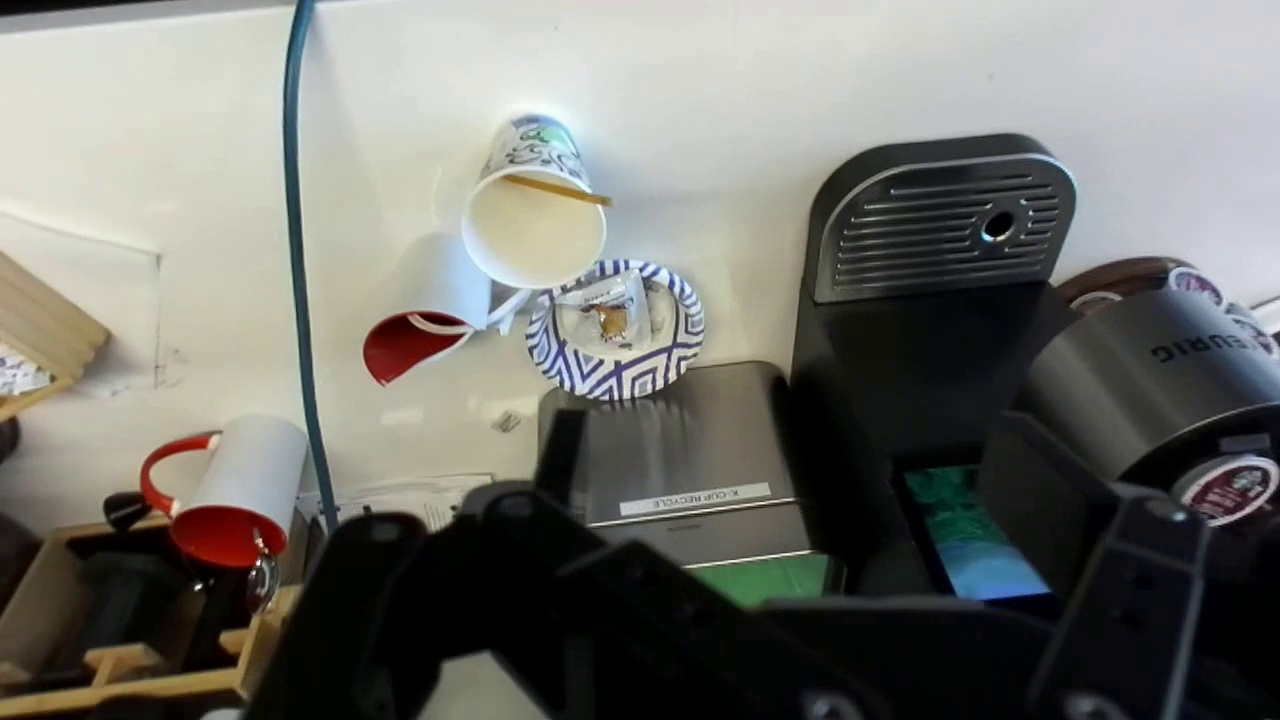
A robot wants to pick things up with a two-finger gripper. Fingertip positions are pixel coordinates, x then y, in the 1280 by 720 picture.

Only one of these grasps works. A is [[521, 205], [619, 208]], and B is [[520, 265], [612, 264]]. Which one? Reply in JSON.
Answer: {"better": "A", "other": "finger_hits_object"}

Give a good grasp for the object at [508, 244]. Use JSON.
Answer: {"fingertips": [[463, 168], [612, 189]]}

